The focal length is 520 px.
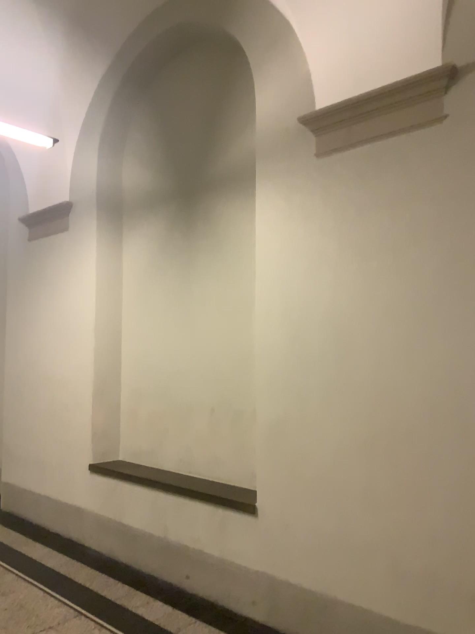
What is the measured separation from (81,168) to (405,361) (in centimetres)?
353

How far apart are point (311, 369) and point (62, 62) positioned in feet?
11.8

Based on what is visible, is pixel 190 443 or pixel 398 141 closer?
pixel 398 141

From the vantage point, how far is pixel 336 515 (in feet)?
9.50

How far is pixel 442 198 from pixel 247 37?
1.92m

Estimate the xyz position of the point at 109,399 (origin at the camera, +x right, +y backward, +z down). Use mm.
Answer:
(-1116, -4590, 775)

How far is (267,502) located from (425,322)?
147cm

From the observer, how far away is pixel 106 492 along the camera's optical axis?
4320mm

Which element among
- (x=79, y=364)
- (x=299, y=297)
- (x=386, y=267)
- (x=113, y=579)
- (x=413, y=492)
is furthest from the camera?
(x=79, y=364)

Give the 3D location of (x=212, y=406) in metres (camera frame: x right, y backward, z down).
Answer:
(-0.18, -3.94, 0.72)

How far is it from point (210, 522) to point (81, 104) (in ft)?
12.8

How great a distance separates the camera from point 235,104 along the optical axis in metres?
3.99

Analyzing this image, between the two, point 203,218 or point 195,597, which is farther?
point 203,218

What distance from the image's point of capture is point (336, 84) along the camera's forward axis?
304 centimetres

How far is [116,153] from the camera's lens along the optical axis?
478 cm

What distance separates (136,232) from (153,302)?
2.23 feet

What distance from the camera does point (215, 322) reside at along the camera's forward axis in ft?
13.1

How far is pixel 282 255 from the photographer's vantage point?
323 cm

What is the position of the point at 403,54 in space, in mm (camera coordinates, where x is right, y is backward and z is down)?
(887, -2791, -1358)

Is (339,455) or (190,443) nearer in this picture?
(339,455)

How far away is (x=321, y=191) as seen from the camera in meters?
3.09

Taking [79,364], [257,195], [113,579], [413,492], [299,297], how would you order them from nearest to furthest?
[413,492]
[299,297]
[257,195]
[113,579]
[79,364]

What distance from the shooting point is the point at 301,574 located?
3.01m
